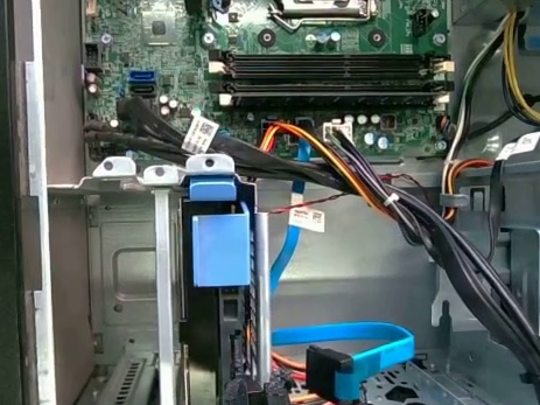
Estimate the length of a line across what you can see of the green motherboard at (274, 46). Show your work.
Real size ~ 24.2 cm
Endpoints: (84, 46), (447, 46)
Apparent size = 447 - 84 = 363 px
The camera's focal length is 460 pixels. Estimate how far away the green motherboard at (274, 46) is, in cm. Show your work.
Distance = focal length * real size / apparent size = 460 * 24.2 / 363 = 30.7 cm
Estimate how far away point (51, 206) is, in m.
0.234
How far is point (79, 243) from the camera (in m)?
0.294
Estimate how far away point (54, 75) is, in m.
0.240
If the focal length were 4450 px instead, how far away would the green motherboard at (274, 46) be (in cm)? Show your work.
Distance = focal length * real size / apparent size = 4450 * 24.2 / 363 = 296.7 cm
